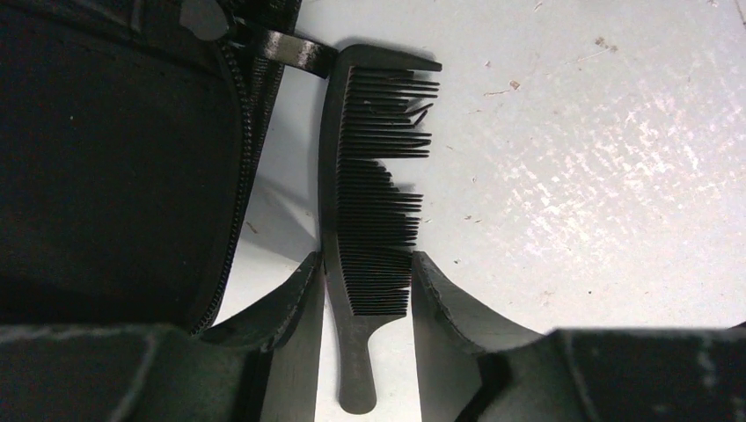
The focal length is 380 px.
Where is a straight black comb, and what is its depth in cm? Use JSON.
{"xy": [379, 91], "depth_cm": 10.9}
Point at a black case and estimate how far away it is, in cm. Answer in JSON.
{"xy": [135, 113], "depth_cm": 9.5}
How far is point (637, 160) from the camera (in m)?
0.130
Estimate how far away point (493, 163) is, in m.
0.128
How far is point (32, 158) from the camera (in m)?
0.096
